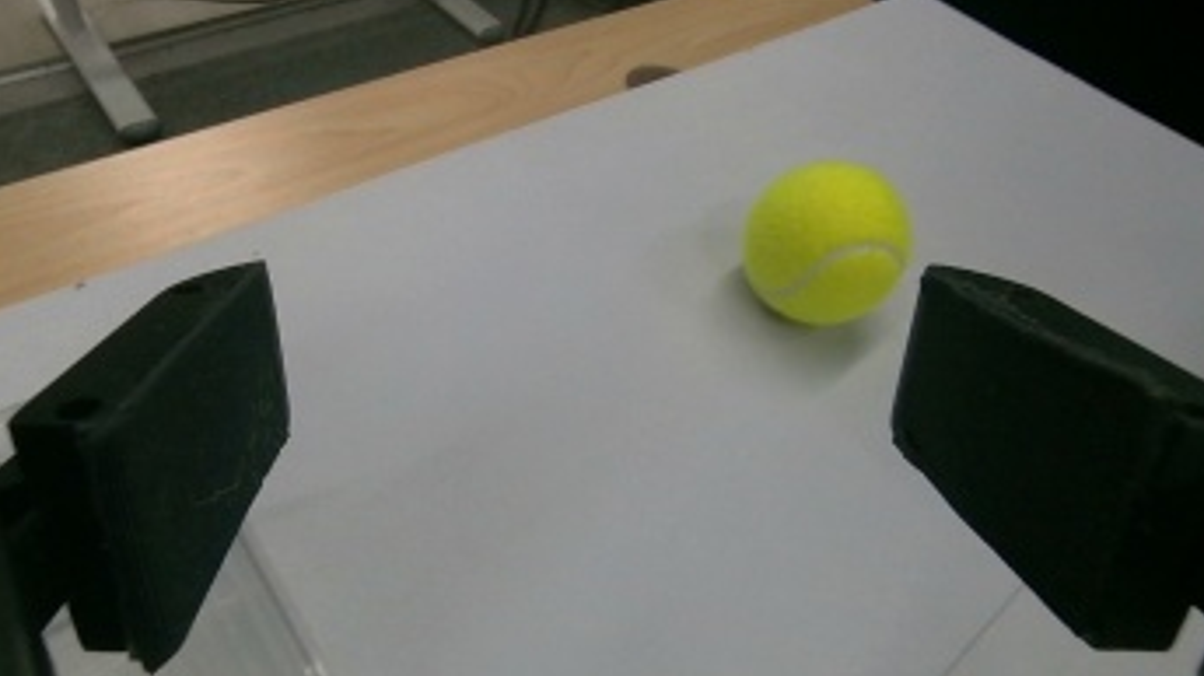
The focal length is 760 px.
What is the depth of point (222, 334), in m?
0.085
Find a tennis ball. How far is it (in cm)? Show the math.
Pixel: (827, 229)
Edge pixels: (743, 243), (911, 243)
Span in the image = 911 − 743 = 168 px
Real span ≈ 6.3 cm
Depth = focal length × real span / span in the image = 760 × 6.3 / 168 = 28.5 cm
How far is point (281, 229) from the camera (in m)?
0.328
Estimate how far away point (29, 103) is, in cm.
142.5
